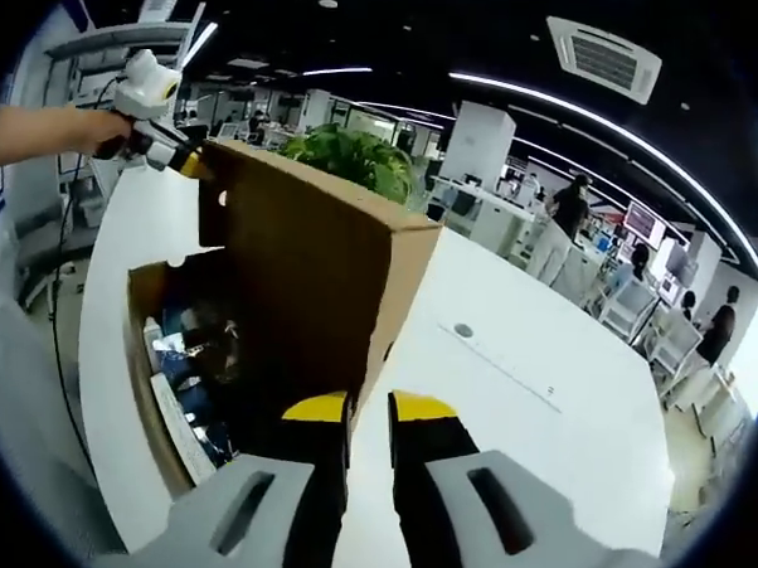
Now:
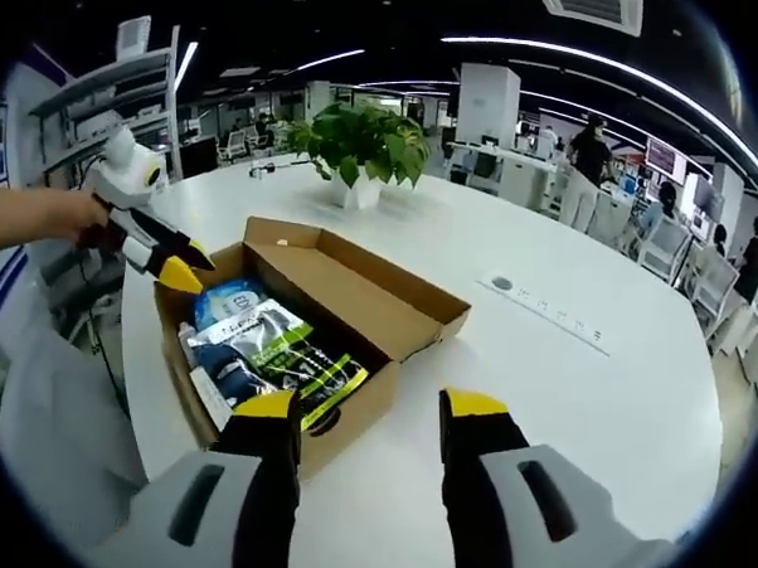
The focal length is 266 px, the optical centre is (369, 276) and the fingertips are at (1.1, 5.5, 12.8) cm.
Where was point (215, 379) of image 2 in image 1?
[176, 390]
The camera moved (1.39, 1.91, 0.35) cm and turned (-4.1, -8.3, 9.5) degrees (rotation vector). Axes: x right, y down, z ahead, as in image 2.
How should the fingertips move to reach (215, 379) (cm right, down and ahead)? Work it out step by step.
Same point in image 1: (176, 390)
Lens distortion: too large to triangulate
Estimated depth ≈ 19.7 cm
Right of the camera ≈ -13.8 cm
Down from the camera ≈ 9.3 cm
From the fingertips = (right, down, depth) - fingertips = (-13.8, 9.3, 19.7) - (1.1, 5.5, 12.8) = (-14.9, 3.8, 6.9) cm
If I closed now, would that point be between the fingertips? no
